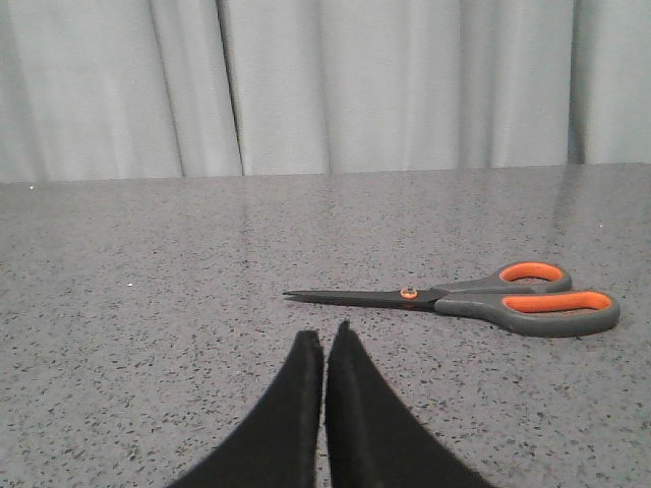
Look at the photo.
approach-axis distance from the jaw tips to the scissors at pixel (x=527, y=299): 17.2 cm.
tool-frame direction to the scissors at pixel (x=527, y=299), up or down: Down.
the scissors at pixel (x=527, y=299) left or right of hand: Right.
